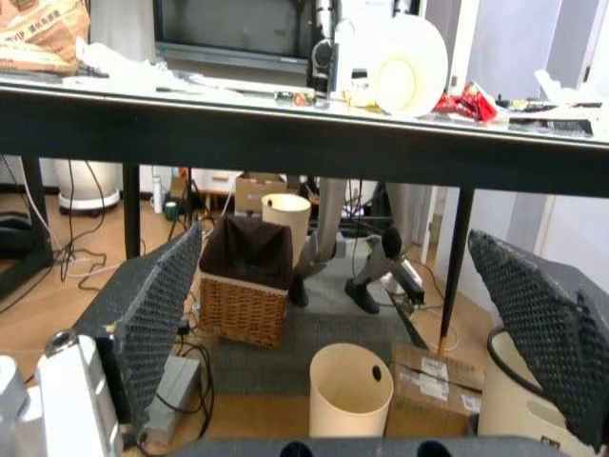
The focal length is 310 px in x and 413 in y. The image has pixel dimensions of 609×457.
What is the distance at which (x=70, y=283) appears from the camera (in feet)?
5.098

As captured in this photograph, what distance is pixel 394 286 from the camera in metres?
1.619

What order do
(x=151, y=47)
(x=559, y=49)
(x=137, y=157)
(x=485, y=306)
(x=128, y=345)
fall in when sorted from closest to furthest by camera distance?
(x=128, y=345) → (x=137, y=157) → (x=559, y=49) → (x=485, y=306) → (x=151, y=47)

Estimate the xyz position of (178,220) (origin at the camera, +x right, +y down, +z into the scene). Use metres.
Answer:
(-0.943, -0.059, 2.369)

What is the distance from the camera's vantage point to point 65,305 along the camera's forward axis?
55.38 inches

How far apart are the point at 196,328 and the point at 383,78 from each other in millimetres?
1223

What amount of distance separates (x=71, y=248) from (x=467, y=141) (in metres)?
2.177

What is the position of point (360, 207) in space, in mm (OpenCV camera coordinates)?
(475, -142, 2482)

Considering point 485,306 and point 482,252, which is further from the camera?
point 485,306

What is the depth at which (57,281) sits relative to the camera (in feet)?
5.093

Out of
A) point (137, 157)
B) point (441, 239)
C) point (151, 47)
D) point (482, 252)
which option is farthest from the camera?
point (151, 47)

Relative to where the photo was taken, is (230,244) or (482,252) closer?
(482,252)

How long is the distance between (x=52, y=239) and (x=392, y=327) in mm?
2038

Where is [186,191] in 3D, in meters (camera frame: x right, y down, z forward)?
(-0.868, -0.220, 2.327)

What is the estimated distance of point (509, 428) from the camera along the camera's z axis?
2.032ft

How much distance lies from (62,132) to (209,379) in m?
0.981

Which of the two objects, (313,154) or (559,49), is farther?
(559,49)

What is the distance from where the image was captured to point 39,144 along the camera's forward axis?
26.5 centimetres

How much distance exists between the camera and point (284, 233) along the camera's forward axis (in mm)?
1422

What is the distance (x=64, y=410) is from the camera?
56 mm

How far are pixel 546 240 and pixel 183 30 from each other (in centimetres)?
243.9

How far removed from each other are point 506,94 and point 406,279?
80.4 cm

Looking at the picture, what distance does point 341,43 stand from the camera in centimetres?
82.5
